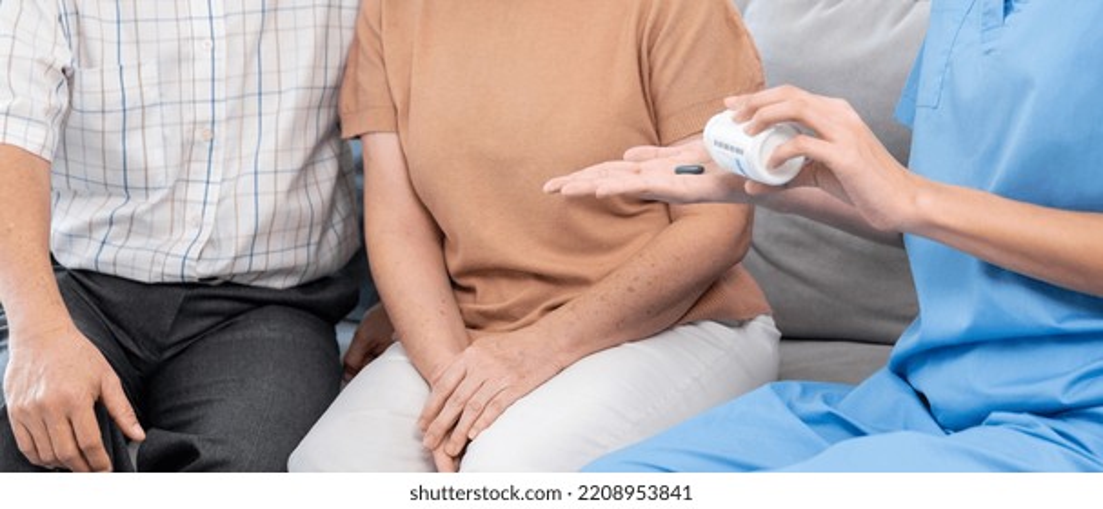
### From the white pill bottle @ (751,149), how far is the surface at (933,366) (feet)? Answer in JSON.
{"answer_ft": 0.8}

### Quick one: depth of the white pill bottle (feet)? Answer in JSON.
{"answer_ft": 5.5}

### Depth estimate for the surface at (189,66), please. Measure in feet. Answer in JSON.
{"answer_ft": 6.8}

### Estimate depth: the surface at (933,366). Measure in feet. Answer in JSON.
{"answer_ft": 5.8}

### Find the depth of the surface at (834,324). Measure in feet. Answer in JSON.
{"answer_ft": 7.2}

### Please compute the straight-line distance between the surface at (182,186) and the surface at (834,324). Measure in feet. Answer in JSON.
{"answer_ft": 2.1}

